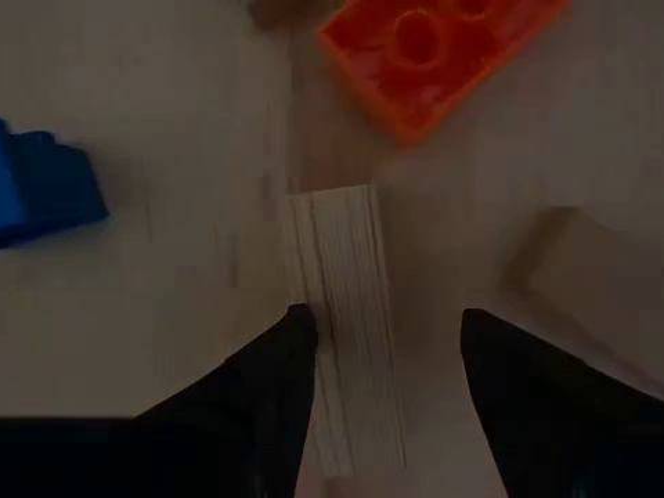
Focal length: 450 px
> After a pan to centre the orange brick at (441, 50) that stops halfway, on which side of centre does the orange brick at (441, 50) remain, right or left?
Right.
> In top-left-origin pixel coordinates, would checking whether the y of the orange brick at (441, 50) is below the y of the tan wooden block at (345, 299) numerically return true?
Yes.
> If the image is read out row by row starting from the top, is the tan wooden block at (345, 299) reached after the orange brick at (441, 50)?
Yes.
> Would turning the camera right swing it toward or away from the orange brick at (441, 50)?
Toward.
